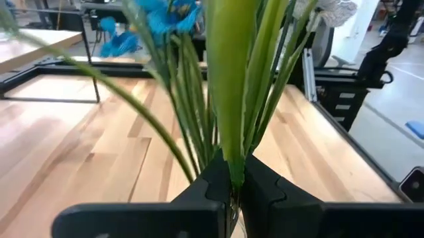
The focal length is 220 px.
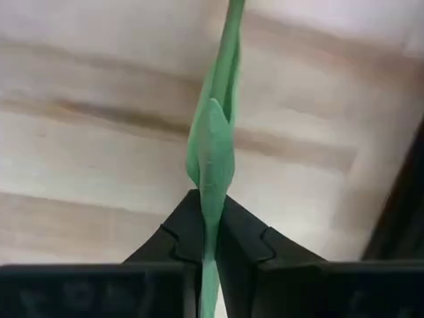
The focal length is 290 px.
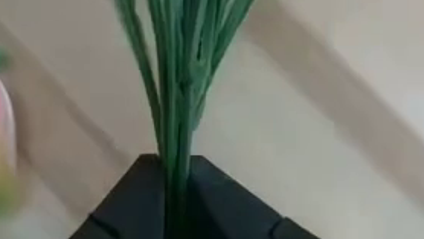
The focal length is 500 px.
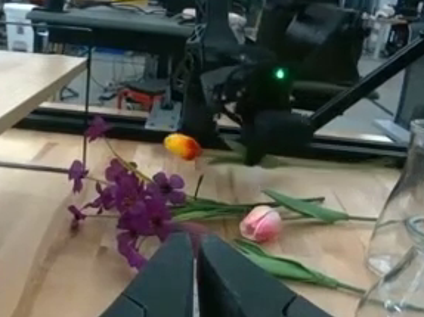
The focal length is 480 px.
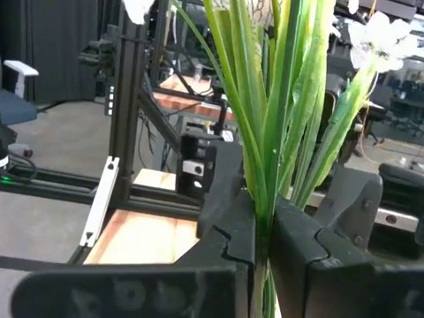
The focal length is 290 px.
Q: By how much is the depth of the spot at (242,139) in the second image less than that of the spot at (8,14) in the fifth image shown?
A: 240.1 cm
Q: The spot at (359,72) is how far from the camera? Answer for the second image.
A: 12.8 cm
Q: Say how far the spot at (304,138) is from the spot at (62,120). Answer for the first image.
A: 47.6 cm
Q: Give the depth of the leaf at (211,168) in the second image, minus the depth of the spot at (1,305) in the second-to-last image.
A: -25.4 cm
